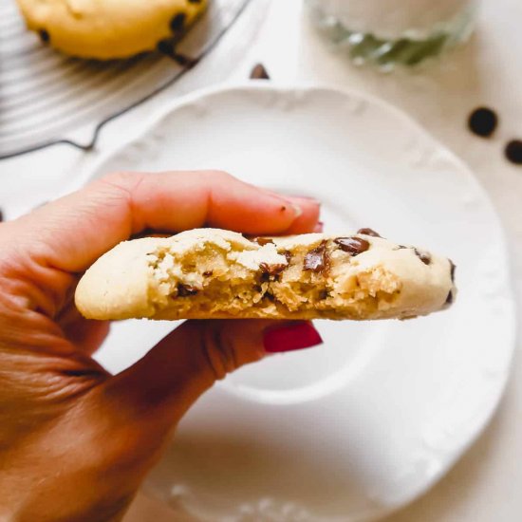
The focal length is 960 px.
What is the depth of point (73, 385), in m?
0.23
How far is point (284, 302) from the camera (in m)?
0.21
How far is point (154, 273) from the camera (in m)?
0.21
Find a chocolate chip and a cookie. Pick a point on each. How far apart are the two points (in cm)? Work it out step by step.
Chocolate chip: pixel (352, 245), depth ≈ 21.4 cm
Cookie: pixel (266, 277), depth ≈ 21.5 cm
Difference in the image plane ≈ 2.0 cm
Depth difference = 21.5 - 21.4 = 0.1 cm
Total distance = √(difference in the image plane² + depth difference²) = √(2.0² + 0.1²) = 2.0 cm
